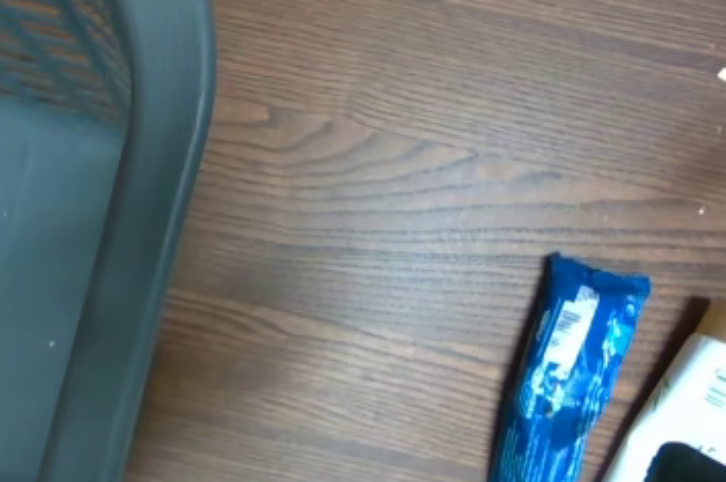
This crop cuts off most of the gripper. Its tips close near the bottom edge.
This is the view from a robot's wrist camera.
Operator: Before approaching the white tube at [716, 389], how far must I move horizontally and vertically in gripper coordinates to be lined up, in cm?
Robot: 24.4 centimeters to the right, 16.5 centimeters down
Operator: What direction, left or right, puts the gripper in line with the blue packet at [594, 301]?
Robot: right
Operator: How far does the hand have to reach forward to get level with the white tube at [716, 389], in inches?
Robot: ~9.0 inches
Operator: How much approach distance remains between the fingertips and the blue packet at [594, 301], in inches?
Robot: ~10.3 inches
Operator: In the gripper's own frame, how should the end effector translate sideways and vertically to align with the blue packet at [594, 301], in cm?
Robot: 18.0 centimeters to the right, 12.7 centimeters down
